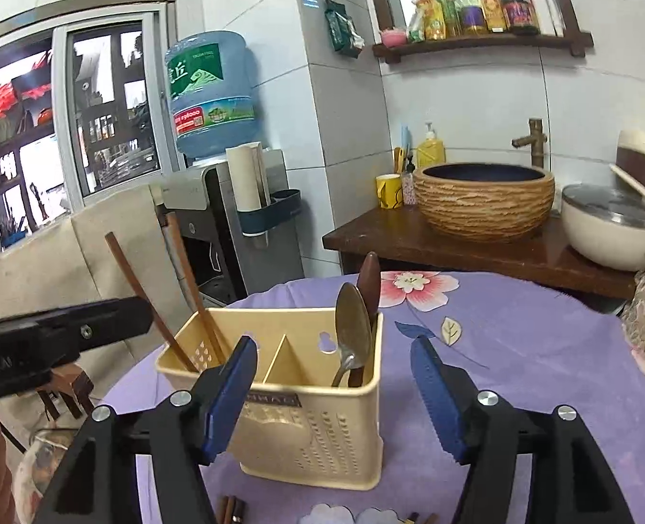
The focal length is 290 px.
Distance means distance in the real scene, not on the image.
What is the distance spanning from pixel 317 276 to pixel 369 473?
814 mm

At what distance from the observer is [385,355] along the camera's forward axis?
1.142ft

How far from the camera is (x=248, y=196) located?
700 millimetres

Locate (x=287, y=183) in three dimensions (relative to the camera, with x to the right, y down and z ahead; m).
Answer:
(-0.111, -0.245, 0.897)

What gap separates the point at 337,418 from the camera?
0.142 meters

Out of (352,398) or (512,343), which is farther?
(512,343)

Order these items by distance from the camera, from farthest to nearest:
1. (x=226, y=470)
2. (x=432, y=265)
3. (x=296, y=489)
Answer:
(x=432, y=265) > (x=226, y=470) > (x=296, y=489)

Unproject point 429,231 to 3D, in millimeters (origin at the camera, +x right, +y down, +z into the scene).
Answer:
(268, -76, 705)

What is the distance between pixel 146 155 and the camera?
889 mm

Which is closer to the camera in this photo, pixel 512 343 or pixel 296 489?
pixel 296 489

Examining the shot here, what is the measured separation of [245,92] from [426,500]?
0.951 meters

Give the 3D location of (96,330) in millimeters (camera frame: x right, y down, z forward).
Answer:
(-94, 28, 93)

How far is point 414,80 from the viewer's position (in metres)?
0.862

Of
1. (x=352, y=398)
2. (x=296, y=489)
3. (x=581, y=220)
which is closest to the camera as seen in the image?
(x=352, y=398)

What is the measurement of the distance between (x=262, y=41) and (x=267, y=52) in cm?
5.0

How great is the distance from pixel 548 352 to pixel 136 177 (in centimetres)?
118.4

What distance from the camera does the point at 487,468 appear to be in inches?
1.84

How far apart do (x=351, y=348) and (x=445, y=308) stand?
11.50 inches

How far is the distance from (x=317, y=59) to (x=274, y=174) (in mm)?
369

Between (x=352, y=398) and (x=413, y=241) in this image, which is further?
(x=413, y=241)

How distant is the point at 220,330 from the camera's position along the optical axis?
0.220 m

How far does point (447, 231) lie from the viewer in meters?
0.639

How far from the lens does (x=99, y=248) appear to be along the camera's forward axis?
743 millimetres
